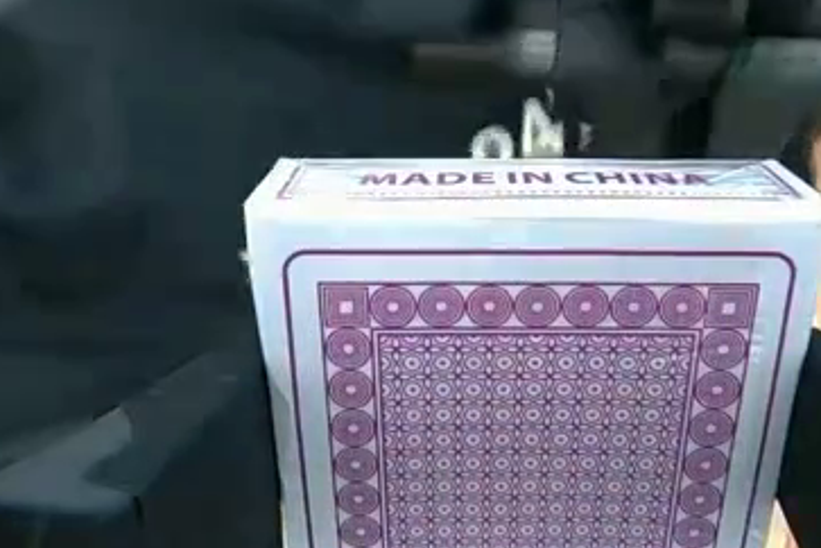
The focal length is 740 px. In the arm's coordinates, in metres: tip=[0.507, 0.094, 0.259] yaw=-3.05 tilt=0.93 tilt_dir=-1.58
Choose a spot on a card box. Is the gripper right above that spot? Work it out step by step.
Card box: pixel (537, 401)
Spot straight below the gripper: (528, 350)
Error right in the picture ≈ -0.002 m
Error up in the picture ≈ -0.014 m
Picture right, in the arm's axes = (cos(yaw), sin(yaw)) = (cos(-3.05), sin(-3.05)) = (-0.996, -0.091)
Picture up, in the arm's axes = (-sin(yaw), cos(yaw)) = (0.091, -0.996)
Move = error right × picture right + error up × picture up = -0.002 × (-0.996, -0.091) + (-0.014) × (0.091, -0.996) = (0.001, 0.014) m
Target = tip + move = (0.507, 0.094) + (0.001, 0.014) = (0.508, 0.108) m
Distance to move = √(0.001² + 0.014²) = 0.014 m
Lined up (within 0.02 m)? 0.014 < 0.02, so yes
